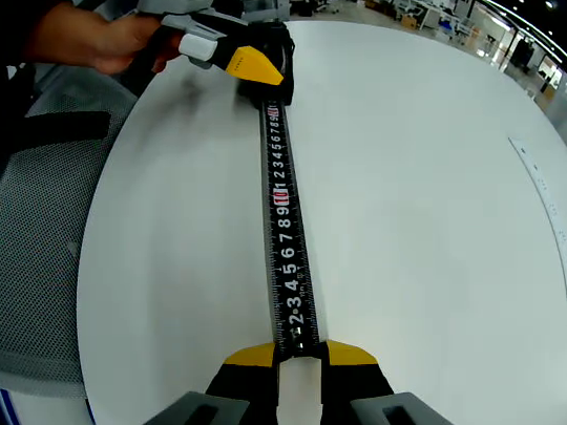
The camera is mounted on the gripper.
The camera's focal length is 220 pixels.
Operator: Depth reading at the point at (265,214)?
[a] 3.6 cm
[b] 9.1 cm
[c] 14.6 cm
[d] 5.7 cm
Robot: [c] 14.6 cm
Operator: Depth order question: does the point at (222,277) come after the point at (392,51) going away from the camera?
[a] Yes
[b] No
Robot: [b] No
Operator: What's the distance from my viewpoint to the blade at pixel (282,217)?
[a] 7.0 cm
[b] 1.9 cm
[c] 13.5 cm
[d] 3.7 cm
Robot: [c] 13.5 cm
